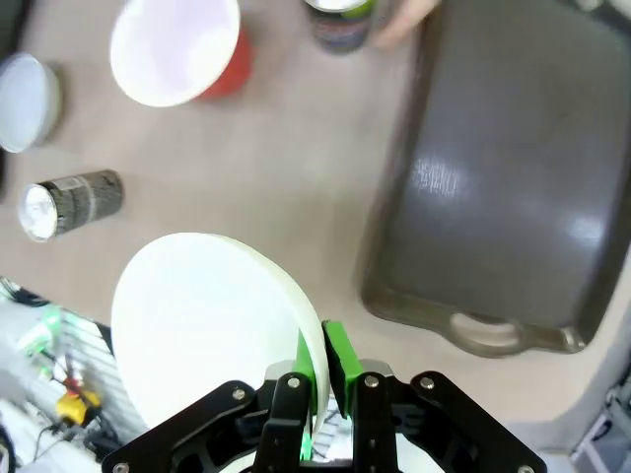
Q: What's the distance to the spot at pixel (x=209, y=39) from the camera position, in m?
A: Close to 0.198 metres.
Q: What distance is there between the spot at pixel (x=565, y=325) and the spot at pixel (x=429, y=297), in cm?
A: Roughly 17.8 centimetres.
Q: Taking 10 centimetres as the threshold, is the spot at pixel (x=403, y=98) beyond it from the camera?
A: yep
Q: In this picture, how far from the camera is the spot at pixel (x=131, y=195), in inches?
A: It's roughly 13.6 inches from the lens.
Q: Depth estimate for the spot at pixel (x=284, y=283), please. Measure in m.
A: About 0.125 metres.
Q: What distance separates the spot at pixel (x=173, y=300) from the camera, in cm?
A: Close to 15.2 centimetres.
